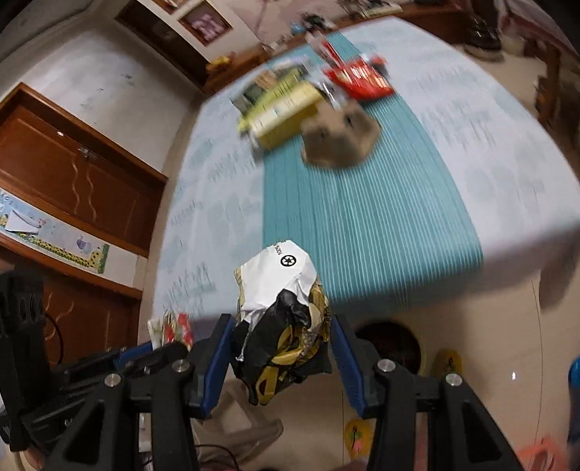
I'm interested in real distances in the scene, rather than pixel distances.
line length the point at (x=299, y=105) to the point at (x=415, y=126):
6 inches
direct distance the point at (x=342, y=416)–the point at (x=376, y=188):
32 inches
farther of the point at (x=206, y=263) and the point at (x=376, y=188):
the point at (x=206, y=263)
